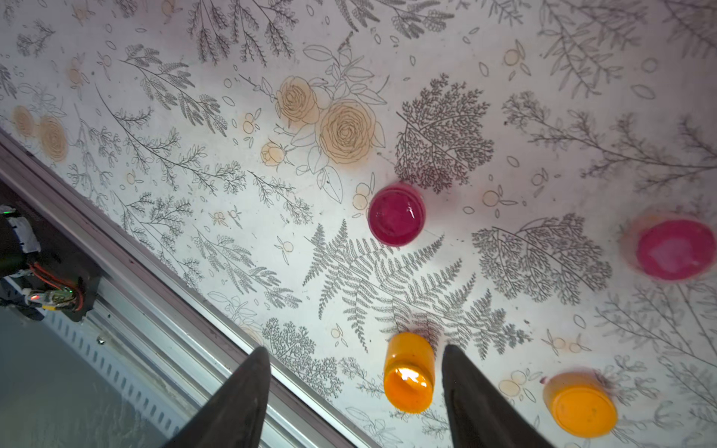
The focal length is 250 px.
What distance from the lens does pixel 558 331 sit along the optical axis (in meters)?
0.158

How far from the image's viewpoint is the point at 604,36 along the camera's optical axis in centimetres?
12.6

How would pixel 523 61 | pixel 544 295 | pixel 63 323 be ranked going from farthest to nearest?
pixel 63 323
pixel 544 295
pixel 523 61

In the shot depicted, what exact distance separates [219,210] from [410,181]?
0.142 meters

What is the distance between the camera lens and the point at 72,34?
0.609ft

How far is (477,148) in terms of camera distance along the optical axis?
147mm

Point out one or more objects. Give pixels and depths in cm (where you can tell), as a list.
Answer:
- pink jar (396, 215): 13.4 cm
- metal rail (155, 279): 22.0 cm
- orange jar (409, 373): 15.3 cm
- table (524, 49): 13.3 cm
- orange lid (580, 406): 15.4 cm
- pink lid (674, 248)

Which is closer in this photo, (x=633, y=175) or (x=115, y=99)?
(x=633, y=175)

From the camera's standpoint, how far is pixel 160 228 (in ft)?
0.676

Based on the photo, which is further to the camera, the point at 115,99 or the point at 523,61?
the point at 115,99

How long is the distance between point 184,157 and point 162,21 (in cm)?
8.4

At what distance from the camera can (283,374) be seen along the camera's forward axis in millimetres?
210

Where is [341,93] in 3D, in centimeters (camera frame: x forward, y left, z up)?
(15.6, 0.8, 7.3)

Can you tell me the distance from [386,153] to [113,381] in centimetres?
33.5

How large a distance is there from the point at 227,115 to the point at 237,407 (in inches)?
6.50

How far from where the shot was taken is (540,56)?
13.2 centimetres

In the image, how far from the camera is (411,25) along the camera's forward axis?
0.141 metres

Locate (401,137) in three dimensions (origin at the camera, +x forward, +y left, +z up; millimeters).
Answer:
(154, -29, 47)
